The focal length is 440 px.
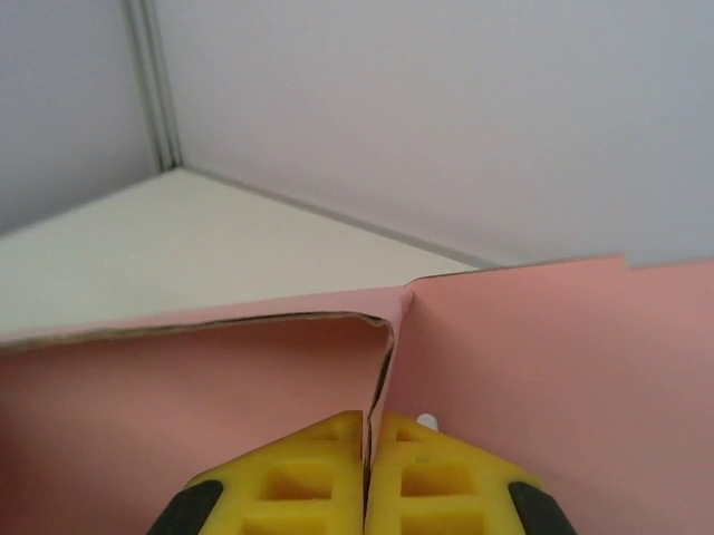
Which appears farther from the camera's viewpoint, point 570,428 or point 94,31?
point 94,31

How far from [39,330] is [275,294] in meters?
0.211

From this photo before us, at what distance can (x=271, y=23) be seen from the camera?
556 mm

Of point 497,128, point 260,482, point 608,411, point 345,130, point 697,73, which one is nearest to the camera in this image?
point 260,482

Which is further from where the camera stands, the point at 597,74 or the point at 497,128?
the point at 497,128

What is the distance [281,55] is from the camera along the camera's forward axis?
57.3 centimetres

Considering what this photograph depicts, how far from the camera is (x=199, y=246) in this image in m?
0.508

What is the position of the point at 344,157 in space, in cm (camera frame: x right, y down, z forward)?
(-2.0, -15.1, 60.1)

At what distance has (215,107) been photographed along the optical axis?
26.99 inches

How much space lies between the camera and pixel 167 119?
0.731m

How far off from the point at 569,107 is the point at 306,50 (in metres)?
0.323

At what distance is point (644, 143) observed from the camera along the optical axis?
41.4 centimetres

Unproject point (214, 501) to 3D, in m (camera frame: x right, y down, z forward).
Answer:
(-0.020, 0.032, 0.059)

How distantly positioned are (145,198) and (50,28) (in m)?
0.242

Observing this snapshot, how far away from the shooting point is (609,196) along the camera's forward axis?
1.484ft

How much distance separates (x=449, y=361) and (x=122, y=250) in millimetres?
490

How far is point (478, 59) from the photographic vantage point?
452 mm

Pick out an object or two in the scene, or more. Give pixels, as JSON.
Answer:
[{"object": "paper box", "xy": [536, 334]}]
